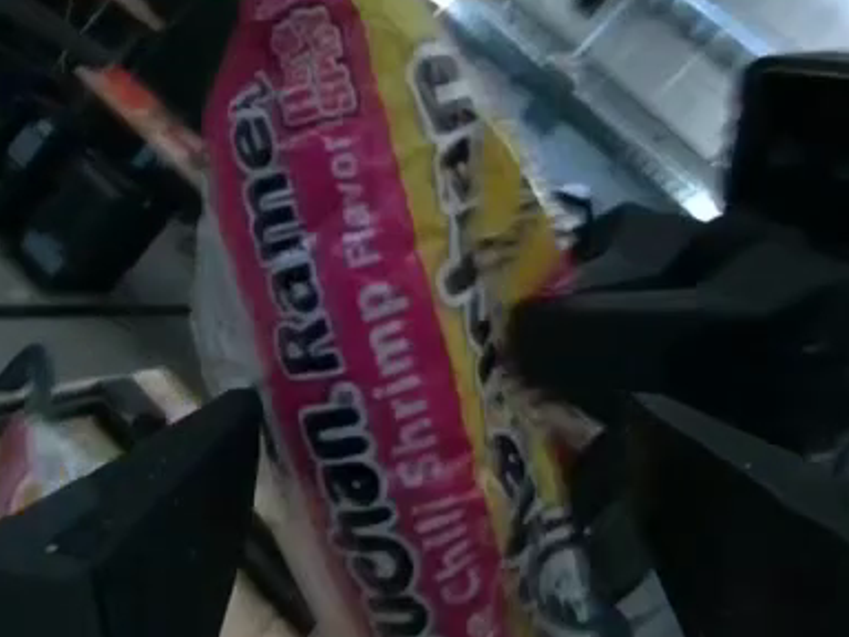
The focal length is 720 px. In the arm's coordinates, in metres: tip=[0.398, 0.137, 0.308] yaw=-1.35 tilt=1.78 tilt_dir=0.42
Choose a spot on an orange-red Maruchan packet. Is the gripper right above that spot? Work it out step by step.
Orange-red Maruchan packet: at (385, 228)
Spot straight below the gripper: (449, 426)
Error right in the image ≈ -0.027 m
Error up in the image ≈ -0.005 m (measured parallel to the ground, though from here the point appears above the landing spot)
Image right, in the arm's axes = (cos(yaw), sin(yaw)) = (cos(-1.35), sin(-1.35)) = (0.219, -0.976)
Image up, in the arm's axes = (-sin(yaw), cos(yaw)) = (0.976, 0.219)
Move = error right × image right + error up × image up = -0.027 × (0.219, -0.976) + (-0.005) × (0.976, 0.219) = (-0.011, 0.025) m
Goal = tip + move = (0.398, 0.137) + (-0.011, 0.025) = (0.387, 0.162) m
Distance to move = √((-0.011)² + 0.025²) = 0.027 m
Lined up (within 0.02 m)? 0.027 ≥ 0.02, so no
